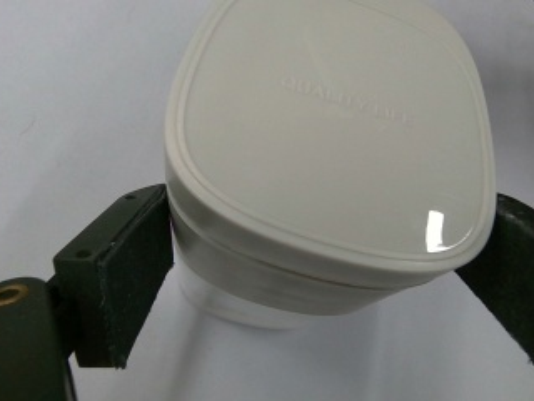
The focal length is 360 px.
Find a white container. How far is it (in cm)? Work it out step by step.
Pixel: (327, 137)
Endpoints: (167, 163), (493, 163)
Size in pixels = 493 − 167 = 326 px
Physical size ≈ 7.0 cm
Distance from the camera = focal length × physical size / size in pixels = 360 × 7.0 / 326 = 7.7 cm
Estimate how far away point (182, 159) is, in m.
0.07
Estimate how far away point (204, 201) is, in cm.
6.5
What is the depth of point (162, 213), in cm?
8.9
